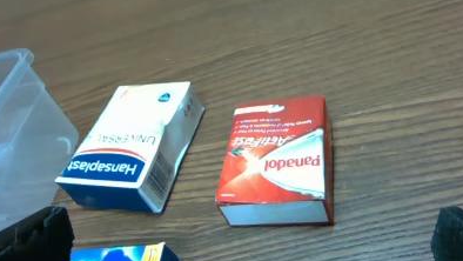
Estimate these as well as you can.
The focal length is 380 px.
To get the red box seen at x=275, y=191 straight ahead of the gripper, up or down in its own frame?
It's down.

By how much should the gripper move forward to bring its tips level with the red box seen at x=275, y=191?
About 11.7 centimetres along the axis.

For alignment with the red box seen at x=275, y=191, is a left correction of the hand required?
no

